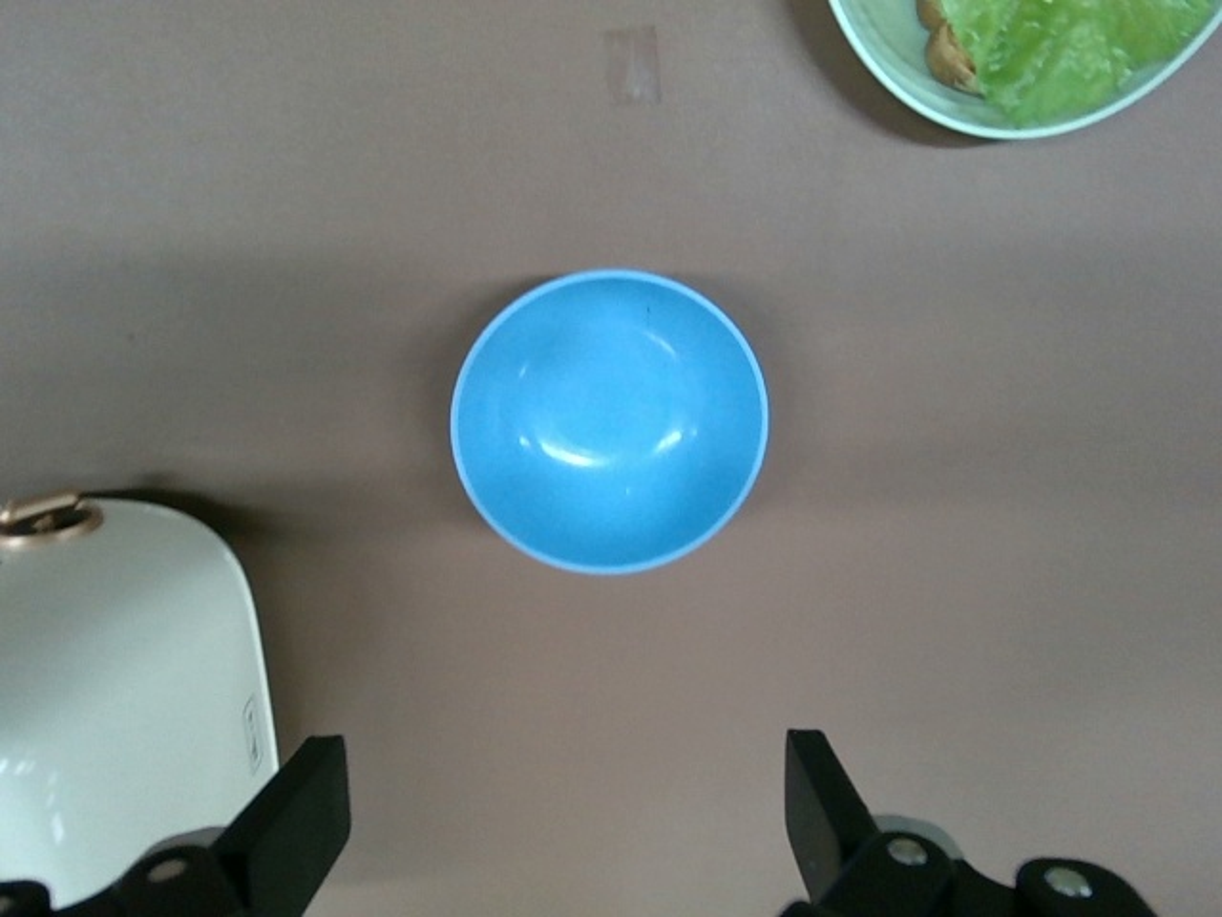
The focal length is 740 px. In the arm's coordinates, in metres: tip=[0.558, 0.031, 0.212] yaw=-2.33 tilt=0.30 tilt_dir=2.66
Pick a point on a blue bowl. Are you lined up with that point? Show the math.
Blue bowl: pixel (608, 415)
Where the gripper would land: (557, 441)
Gap right in the image ≈ 0.024 m
Gap up in the image ≈ 0.011 m
Image right, in the arm's axes = (cos(yaw), sin(yaw)) = (cos(-2.33), sin(-2.33)) = (-0.688, -0.725)
Image up, in the arm's axes = (-sin(yaw), cos(yaw)) = (0.725, -0.688)
Move = gap right × image right + gap up × image up = 0.024 × (-0.688, -0.725) + 0.011 × (0.725, -0.688) = (-0.009, -0.025) m
Goal = tip + move = (0.558, 0.031) + (-0.009, -0.025) = (0.549, 0.006) m
Distance to move = √((-0.009)² + (-0.025)²) = 0.027 m
Lined up (within 0.02 m)? 0.027 ≥ 0.02, so no
